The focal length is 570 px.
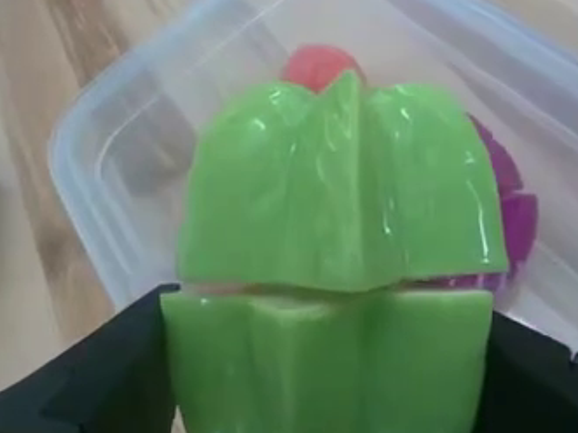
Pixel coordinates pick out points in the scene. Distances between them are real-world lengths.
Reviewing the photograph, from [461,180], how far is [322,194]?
2.1 cm

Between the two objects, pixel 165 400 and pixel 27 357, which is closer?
pixel 165 400

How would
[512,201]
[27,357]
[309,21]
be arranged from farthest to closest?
[309,21]
[27,357]
[512,201]

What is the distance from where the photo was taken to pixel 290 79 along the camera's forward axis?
7.61 inches

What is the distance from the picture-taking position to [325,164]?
0.082 m

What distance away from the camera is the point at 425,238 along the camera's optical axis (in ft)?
0.273

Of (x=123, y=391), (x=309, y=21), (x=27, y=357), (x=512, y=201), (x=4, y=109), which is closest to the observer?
(x=123, y=391)

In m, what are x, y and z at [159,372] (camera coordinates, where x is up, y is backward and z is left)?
(-0.023, -0.084, 0.020)

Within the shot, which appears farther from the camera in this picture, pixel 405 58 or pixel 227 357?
pixel 405 58

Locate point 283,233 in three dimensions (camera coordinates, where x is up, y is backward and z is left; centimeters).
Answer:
(-0.2, -8.3, 0.1)

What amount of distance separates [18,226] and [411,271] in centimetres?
20.6

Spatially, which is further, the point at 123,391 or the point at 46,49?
the point at 46,49

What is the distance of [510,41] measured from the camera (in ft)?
0.465

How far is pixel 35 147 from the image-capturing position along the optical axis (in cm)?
25.5

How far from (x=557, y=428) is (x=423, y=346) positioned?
0.020 meters

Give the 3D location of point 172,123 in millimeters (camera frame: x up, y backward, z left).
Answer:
(40, -237, 50)

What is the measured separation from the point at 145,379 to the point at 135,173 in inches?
6.47

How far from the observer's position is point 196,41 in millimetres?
186

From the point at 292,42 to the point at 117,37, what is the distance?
0.309ft

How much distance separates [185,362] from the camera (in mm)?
88

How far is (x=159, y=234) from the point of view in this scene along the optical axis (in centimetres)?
21.4

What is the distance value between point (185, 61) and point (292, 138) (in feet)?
0.384

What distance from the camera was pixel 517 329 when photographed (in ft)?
0.280
